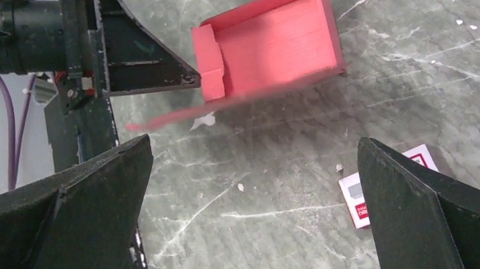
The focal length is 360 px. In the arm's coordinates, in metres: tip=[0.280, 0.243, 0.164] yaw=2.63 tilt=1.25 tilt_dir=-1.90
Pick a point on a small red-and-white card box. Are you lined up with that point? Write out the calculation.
Small red-and-white card box: at (357, 213)
Going straight down, the gripper lands at: (360, 181)
Offset right in the picture ~ 0.001 m
Offset up in the picture ~ -0.024 m
Picture right, in the arm's axes = (cos(yaw), sin(yaw)) = (cos(2.63), sin(2.63)) = (-0.872, 0.490)
Picture up, in the arm's axes = (-sin(yaw), cos(yaw)) = (-0.490, -0.872)
Move = offset right * picture right + offset up * picture up = 0.001 * (-0.872, 0.490) + (-0.024) * (-0.490, -0.872) = (0.011, 0.021) m
Target = tip + move = (0.280, 0.243) + (0.011, 0.021) = (0.291, 0.264) m
Length of the move = sqrt(0.011**2 + 0.021**2) = 0.024 m
Lined up (within 0.02 m)? 0.024 >= 0.02, so no
